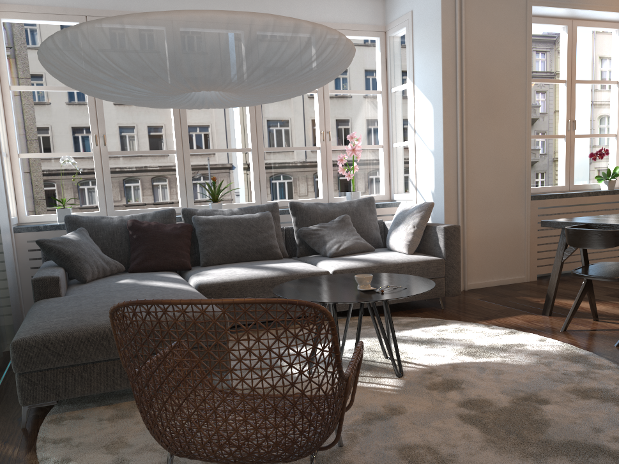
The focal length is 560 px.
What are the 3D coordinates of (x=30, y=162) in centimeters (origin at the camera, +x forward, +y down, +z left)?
(5604, -677, 2727)

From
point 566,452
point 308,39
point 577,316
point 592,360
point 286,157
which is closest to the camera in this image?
point 566,452

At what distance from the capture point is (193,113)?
57530 mm

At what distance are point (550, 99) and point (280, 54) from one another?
59.7 m

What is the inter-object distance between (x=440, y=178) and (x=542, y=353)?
7.32ft

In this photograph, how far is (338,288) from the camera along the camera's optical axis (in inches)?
113

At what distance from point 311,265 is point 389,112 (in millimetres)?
2292

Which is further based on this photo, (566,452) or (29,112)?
(29,112)

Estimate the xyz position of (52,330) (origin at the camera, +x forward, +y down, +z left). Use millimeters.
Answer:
(2523, 443, 1158)

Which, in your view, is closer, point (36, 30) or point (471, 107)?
point (471, 107)

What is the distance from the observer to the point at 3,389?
3.01m

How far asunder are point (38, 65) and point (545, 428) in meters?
63.0

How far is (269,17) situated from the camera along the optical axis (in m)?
2.18

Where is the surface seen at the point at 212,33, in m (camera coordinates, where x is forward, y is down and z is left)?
(2.14, -0.73, 0.36)

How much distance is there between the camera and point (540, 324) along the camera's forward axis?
377cm

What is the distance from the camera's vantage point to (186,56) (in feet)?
7.28

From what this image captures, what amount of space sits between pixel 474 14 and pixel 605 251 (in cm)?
271

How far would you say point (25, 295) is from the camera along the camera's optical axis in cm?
440

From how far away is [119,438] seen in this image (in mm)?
2277

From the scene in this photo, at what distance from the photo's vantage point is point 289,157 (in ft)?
181

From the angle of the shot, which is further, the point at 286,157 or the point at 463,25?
the point at 286,157

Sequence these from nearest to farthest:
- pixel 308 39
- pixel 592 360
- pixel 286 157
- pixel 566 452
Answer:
1. pixel 566 452
2. pixel 308 39
3. pixel 592 360
4. pixel 286 157

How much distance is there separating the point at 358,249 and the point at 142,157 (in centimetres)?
5639
